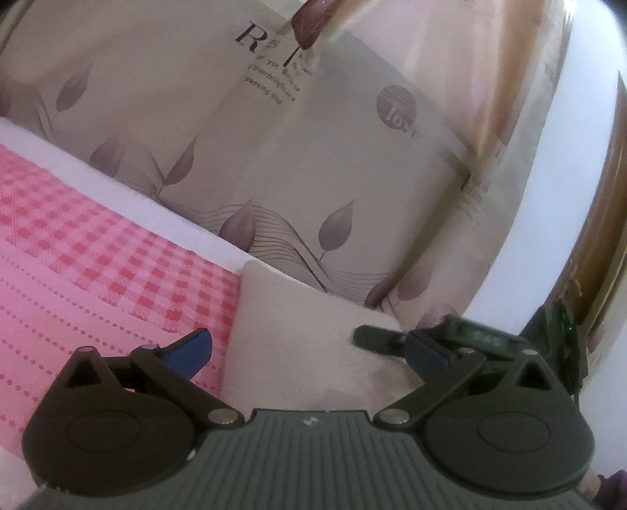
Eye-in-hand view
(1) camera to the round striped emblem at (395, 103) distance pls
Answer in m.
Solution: 0.421 m
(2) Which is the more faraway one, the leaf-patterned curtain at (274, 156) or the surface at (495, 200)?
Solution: the surface at (495, 200)
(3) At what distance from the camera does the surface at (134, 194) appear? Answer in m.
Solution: 0.363 m
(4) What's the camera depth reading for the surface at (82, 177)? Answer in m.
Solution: 0.298 m
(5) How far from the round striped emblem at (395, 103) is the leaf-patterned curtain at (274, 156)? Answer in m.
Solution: 0.223 m
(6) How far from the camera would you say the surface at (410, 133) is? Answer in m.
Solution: 0.446 m
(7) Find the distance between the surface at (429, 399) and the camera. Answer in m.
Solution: 0.066 m
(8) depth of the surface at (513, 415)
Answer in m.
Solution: 0.049 m
